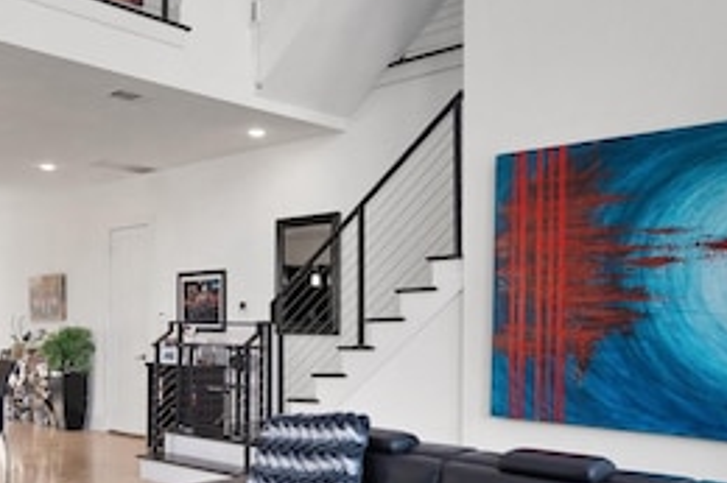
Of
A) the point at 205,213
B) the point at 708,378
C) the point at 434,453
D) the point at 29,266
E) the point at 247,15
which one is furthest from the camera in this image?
the point at 29,266

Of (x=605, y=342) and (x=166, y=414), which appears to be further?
(x=166, y=414)

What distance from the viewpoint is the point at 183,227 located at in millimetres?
8807

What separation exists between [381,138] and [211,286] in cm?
251

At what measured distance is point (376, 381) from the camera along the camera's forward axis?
5.36 meters

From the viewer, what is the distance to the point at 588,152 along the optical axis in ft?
14.9

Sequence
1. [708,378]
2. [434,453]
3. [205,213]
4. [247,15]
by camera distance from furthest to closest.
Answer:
[205,213]
[247,15]
[708,378]
[434,453]

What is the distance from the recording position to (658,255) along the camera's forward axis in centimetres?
424

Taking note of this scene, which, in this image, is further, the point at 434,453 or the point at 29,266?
the point at 29,266

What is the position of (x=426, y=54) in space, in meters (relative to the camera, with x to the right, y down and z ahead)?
(0.47, -1.45, 6.85)

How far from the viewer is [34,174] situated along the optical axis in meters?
9.10

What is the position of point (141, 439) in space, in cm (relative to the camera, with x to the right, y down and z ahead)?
(-243, 217, 872)

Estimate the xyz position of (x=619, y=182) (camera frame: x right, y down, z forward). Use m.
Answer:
(1.28, -0.28, 4.43)

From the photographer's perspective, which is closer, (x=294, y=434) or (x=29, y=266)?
(x=294, y=434)

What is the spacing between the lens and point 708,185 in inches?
164

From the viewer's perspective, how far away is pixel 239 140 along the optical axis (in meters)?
7.68

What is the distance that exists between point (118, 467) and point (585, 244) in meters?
4.62

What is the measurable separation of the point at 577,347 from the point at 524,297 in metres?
0.41

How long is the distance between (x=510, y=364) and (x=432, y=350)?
612 mm

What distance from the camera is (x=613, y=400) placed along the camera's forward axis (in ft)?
14.1

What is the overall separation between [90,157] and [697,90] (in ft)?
19.1

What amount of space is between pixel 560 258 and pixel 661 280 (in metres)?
0.54

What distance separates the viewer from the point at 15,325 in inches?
423
